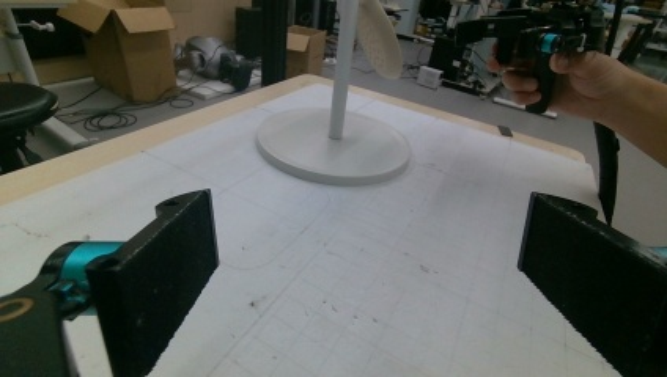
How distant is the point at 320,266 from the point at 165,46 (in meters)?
2.063

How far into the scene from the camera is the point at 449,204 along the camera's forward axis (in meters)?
0.381

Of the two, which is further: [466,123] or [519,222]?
[466,123]

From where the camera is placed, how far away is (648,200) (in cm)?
179.0

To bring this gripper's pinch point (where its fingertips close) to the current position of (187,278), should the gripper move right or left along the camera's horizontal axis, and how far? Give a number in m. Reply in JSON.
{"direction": "left", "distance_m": 0.045}

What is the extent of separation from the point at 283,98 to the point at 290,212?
32.7 cm

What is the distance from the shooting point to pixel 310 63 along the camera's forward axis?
2.514m

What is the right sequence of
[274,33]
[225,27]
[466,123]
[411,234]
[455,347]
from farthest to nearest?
1. [225,27]
2. [274,33]
3. [466,123]
4. [411,234]
5. [455,347]

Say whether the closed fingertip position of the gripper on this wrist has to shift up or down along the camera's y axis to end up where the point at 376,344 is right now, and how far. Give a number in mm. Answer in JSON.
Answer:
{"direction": "down", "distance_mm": 99}

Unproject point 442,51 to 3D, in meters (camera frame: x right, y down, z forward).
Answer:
(0.941, -1.159, 2.879)

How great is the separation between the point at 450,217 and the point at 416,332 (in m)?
0.155

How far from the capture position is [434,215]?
36.0 centimetres

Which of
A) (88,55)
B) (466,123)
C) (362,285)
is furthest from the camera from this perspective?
(88,55)

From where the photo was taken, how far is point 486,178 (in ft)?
1.460

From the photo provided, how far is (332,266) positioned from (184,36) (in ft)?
9.110

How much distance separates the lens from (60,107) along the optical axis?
1.782 meters

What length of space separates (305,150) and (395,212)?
0.139 m

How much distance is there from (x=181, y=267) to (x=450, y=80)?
322.2 centimetres

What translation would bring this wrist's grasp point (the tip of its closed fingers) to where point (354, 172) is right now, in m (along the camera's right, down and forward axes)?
(0.015, -0.024, 0.279)

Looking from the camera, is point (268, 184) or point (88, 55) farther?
point (88, 55)

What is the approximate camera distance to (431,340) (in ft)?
0.770

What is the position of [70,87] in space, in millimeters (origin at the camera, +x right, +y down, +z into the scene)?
(-1566, -600, 2018)

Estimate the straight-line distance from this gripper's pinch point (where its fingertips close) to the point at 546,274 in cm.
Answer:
5.3

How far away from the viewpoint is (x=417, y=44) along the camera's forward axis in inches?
159.11

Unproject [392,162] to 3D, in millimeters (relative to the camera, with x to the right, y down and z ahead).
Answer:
(75, -31, 422)

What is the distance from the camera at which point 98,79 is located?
2052 mm

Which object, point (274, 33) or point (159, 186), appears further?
point (274, 33)
